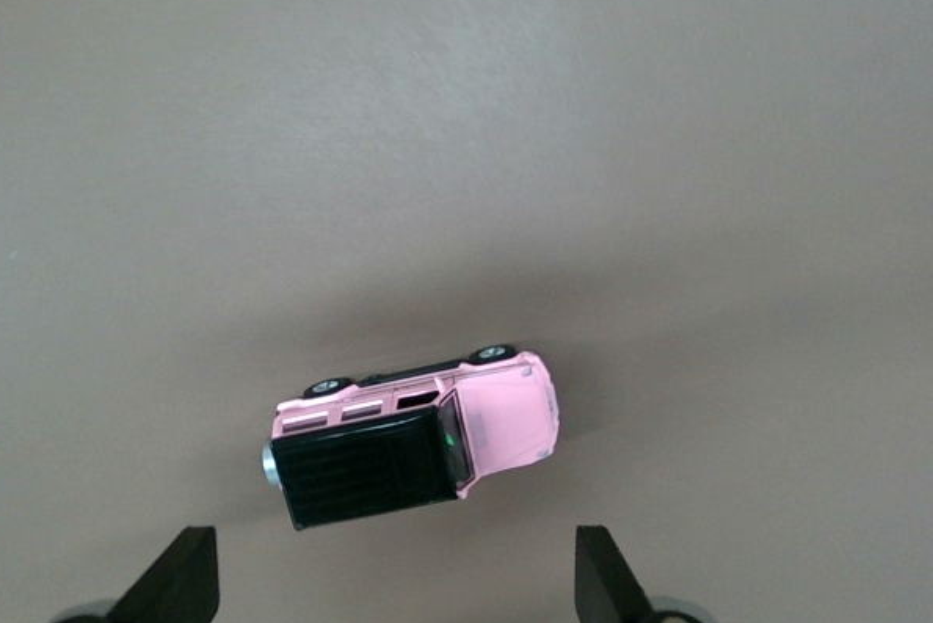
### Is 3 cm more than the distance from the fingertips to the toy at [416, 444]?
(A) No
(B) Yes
A

